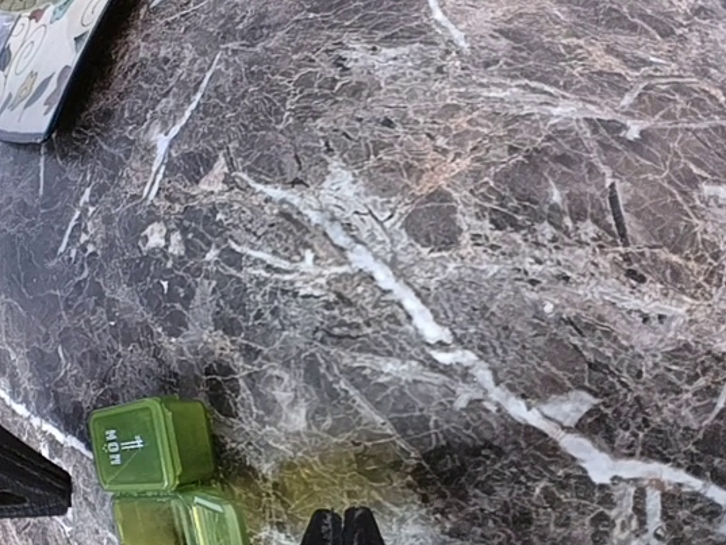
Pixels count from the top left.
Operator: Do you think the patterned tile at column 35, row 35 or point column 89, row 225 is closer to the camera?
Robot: point column 89, row 225
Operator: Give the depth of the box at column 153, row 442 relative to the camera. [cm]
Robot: 11.9 centimeters
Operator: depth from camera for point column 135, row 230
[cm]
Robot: 17.6 centimeters
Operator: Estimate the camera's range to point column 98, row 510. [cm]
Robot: 15.9 centimeters
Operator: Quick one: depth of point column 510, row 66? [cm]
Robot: 12.3 centimeters
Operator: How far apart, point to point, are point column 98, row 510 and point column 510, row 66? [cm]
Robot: 22.9 centimeters
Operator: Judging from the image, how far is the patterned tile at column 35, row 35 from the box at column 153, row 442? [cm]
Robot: 35.9 centimeters
